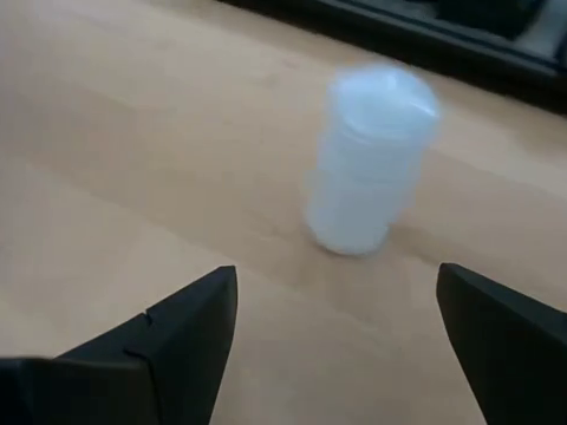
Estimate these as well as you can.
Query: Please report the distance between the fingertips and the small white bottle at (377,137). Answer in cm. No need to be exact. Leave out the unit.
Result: 4
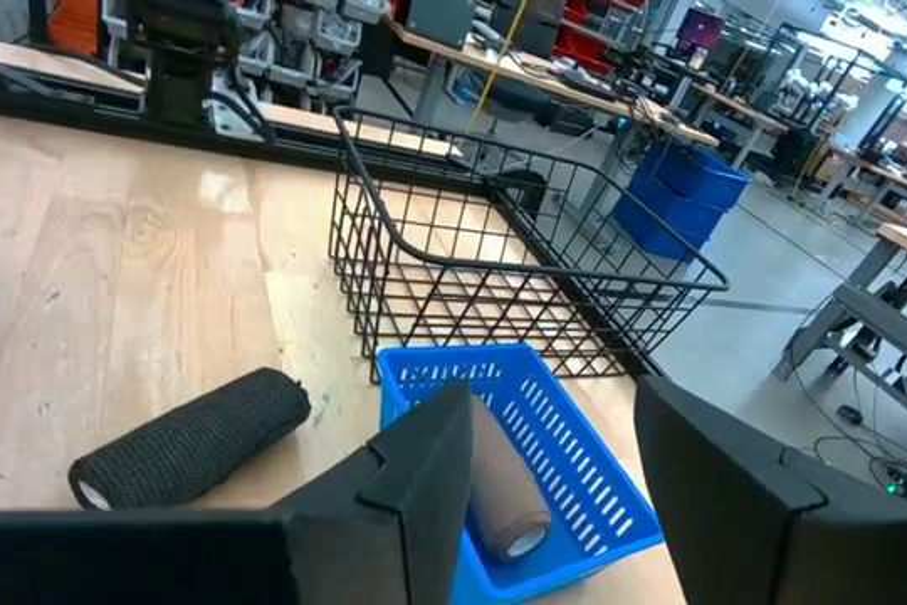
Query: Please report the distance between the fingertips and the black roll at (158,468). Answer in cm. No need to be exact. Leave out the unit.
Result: 21
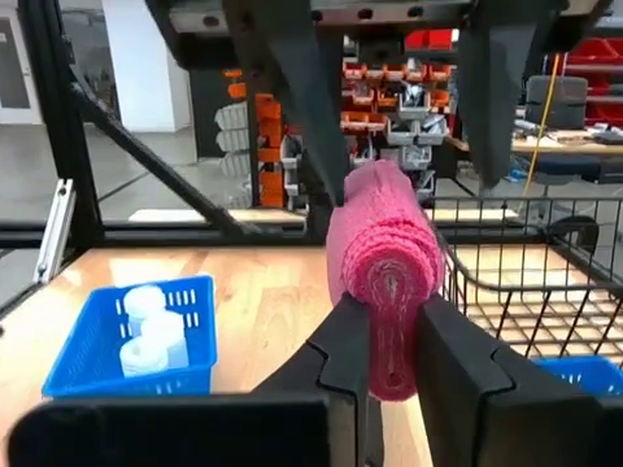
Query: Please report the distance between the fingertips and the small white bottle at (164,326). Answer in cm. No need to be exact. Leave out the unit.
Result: 29
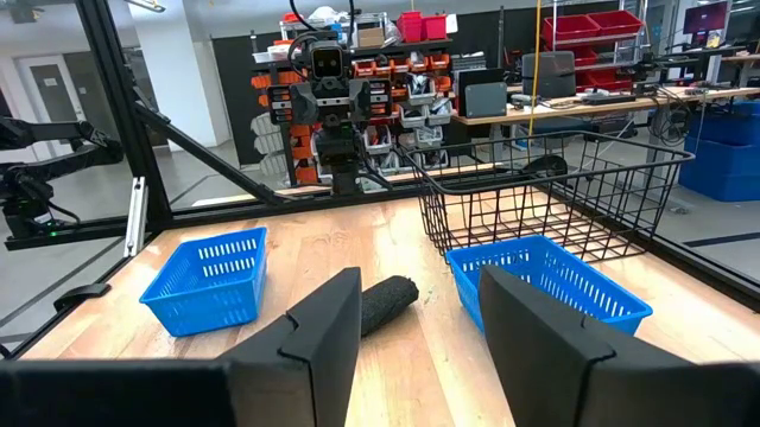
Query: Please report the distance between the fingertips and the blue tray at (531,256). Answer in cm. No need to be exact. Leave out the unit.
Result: 34
